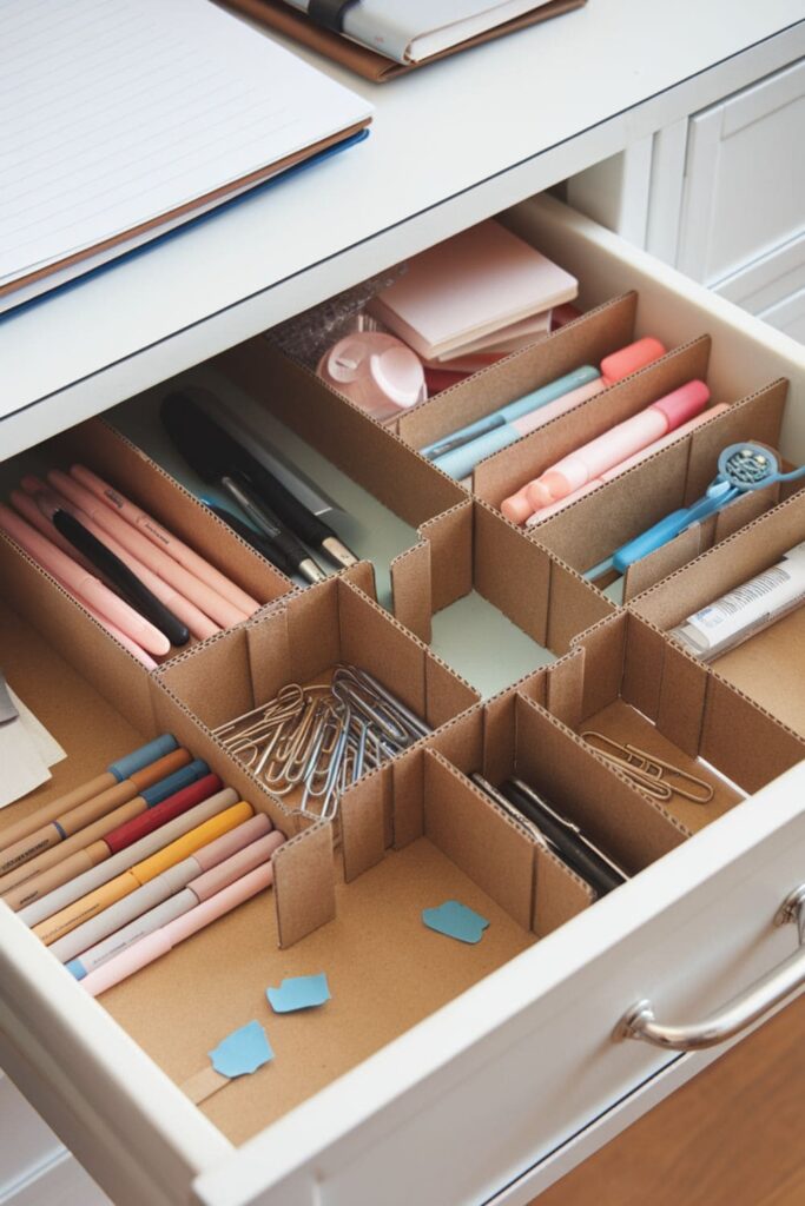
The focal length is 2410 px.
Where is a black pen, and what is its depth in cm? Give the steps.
Pixel: (253, 472)
Opposite edges: (164, 401), (352, 564)
Apparent size = sqrt((352 - 164)^2 + (564 - 401)^2) = 249 px
True size ≈ 13.7 cm
Distance from the camera = focal length * true size / apparent size = 2410 * 13.7 / 249 = 132.6 cm
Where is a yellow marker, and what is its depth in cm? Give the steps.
Pixel: (140, 874)
Opposite edges: (39, 938), (251, 807)
Apparent size = sqrt((251 - 39)^2 + (938 - 807)^2) = 249 px
True size ≈ 11.9 cm
Distance from the camera = focal length * true size / apparent size = 2410 * 11.9 / 249 = 115.2 cm
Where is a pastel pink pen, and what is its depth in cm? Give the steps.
Pixel: (627, 464)
Opposite edges: (526, 524), (724, 404)
Apparent size = sqrt((724 - 526)^2 + (524 - 404)^2) = 232 px
True size ≈ 12.8 cm
Distance from the camera = focal length * true size / apparent size = 2410 * 12.8 / 232 = 133.0 cm
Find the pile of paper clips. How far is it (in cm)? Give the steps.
Pixel: (321, 737)
Opposite edges: (239, 759), (413, 713)
Apparent size = sqrt((413 - 239)^2 + (759 - 713)^2) = 180 px
True size ≈ 9.2 cm
Distance from the camera = focal length * true size / apparent size = 2410 * 9.2 / 180 = 123.2 cm
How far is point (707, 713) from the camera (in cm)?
119.6
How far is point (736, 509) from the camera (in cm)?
128.3
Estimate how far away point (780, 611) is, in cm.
126.2
